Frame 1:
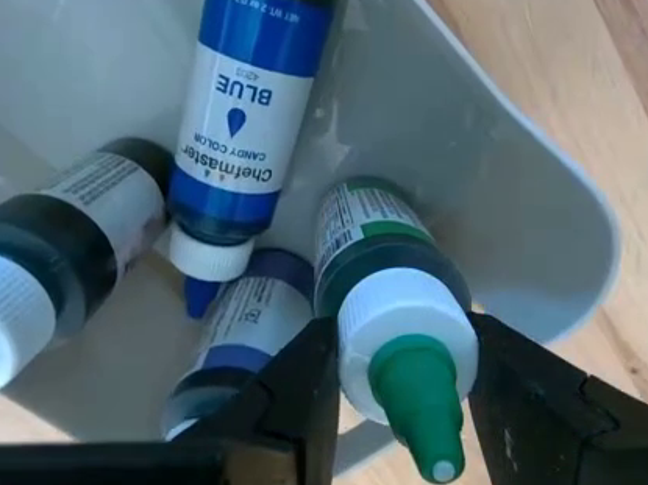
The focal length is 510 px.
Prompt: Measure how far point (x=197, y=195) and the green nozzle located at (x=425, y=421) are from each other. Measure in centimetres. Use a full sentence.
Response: The actual distance between point (x=197, y=195) and the green nozzle located at (x=425, y=421) is close to 9.9 centimetres.

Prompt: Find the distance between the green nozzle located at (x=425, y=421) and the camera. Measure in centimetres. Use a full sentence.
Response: The depth of the green nozzle located at (x=425, y=421) is 7.2 centimetres.

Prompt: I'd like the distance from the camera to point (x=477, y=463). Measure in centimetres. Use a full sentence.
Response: Relative to the camera, point (x=477, y=463) sits at a depth of 24.4 centimetres.

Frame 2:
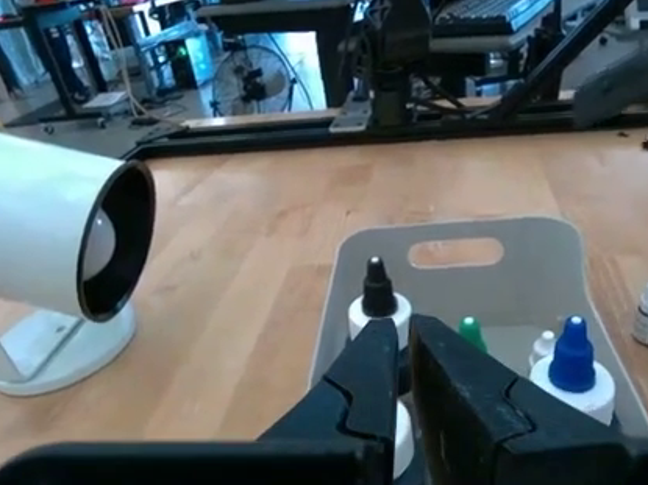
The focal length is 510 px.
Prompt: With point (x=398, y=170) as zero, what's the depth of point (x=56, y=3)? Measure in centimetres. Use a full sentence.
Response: From the camera, point (x=56, y=3) is more distant than point (x=398, y=170) by 345.8 centimetres.

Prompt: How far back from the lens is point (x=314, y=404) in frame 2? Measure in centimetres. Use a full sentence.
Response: As far as I can tell, point (x=314, y=404) in frame 2 is 6.8 centimetres from the camera.

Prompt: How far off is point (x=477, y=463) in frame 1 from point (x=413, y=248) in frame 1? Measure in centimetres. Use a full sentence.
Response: The segment joining point (x=413, y=248) in frame 1 and point (x=477, y=463) in frame 1 has a length of 18.6 centimetres.

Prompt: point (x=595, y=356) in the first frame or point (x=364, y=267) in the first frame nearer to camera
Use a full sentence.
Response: Of the two, point (x=595, y=356) in the first frame and point (x=364, y=267) in the first frame, the one nearest the camera is point (x=364, y=267) in the first frame.

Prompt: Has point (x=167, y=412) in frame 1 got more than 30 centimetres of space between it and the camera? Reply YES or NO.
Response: NO

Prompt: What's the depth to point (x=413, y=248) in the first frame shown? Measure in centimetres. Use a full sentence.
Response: Point (x=413, y=248) in the first frame shown sits 10.2 centimetres from the camera.

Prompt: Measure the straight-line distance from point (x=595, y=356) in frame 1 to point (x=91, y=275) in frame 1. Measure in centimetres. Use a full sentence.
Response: The distance of point (x=595, y=356) in frame 1 from point (x=91, y=275) in frame 1 is about 19.4 centimetres.

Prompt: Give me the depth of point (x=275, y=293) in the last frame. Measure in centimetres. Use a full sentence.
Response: The camera depth at point (x=275, y=293) in the last frame is 41.3 centimetres.

